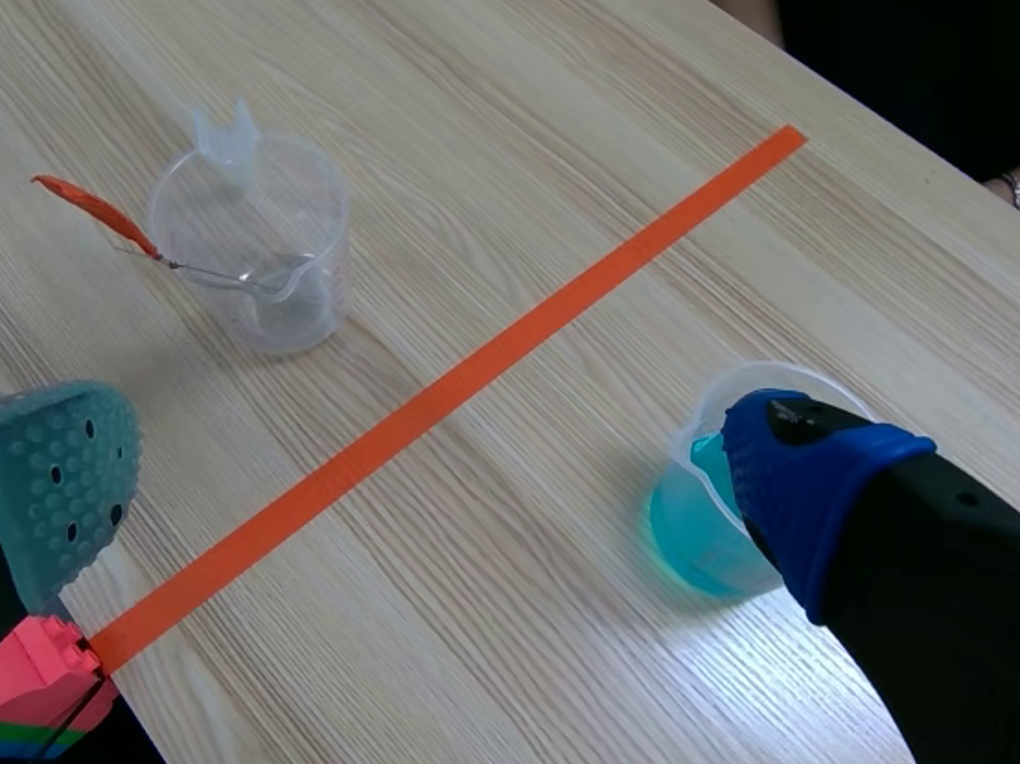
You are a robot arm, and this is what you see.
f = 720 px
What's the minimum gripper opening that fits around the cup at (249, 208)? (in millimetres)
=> 98 millimetres
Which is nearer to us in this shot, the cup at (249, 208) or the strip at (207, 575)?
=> The strip
